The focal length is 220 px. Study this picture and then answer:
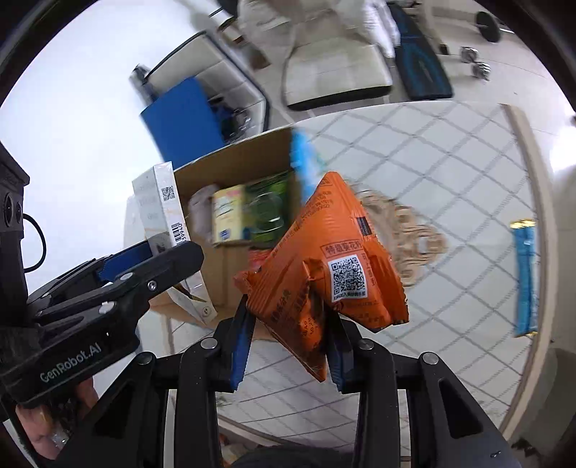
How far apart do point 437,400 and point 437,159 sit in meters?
0.33

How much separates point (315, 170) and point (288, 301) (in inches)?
8.02

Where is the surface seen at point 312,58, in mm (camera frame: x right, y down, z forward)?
(111, -794, 693)

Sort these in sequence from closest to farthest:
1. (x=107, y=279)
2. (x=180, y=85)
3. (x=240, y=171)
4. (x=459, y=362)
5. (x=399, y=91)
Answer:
(x=107, y=279) < (x=459, y=362) < (x=240, y=171) < (x=180, y=85) < (x=399, y=91)

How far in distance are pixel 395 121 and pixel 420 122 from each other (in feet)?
0.14

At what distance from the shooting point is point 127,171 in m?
0.68

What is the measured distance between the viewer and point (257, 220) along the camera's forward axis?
31.8 centimetres

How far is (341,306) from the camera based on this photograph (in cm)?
8.9

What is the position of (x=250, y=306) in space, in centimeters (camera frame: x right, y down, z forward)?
(-1.8, 3.0, 10.4)

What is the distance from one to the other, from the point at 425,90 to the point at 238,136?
965 mm

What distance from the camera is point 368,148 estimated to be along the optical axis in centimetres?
30.6

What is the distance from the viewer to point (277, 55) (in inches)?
29.62

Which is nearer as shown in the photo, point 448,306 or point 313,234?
point 313,234

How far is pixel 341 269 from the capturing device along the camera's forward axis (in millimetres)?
88

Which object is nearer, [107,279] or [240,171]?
[107,279]

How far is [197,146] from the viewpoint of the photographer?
78.6cm

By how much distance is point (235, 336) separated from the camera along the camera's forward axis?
8.7 cm

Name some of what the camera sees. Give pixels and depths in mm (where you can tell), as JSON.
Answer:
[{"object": "blue snack packet", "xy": [526, 277]}, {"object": "carton", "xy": [160, 209]}, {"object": "orange snack bag", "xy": [335, 259], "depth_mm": 89}, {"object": "patterned round table", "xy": [450, 162], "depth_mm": 246}, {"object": "green pack", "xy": [268, 209], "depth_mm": 316}, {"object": "cardboard box", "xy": [230, 162], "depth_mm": 324}]
